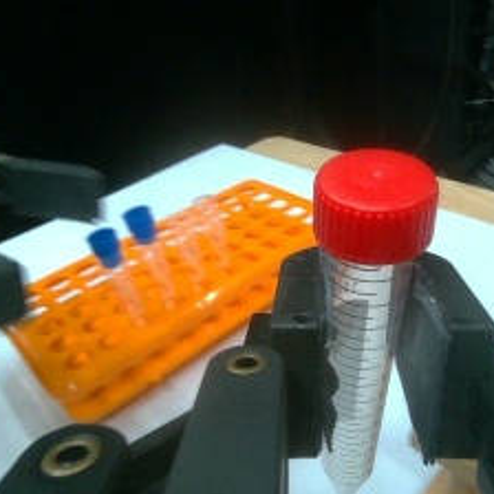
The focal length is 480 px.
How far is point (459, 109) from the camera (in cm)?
155.7
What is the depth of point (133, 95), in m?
1.203
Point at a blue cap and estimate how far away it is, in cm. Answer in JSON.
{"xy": [137, 217], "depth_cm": 27.6}
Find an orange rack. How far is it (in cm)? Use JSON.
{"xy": [100, 353], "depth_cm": 28.6}
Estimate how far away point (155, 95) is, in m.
1.262
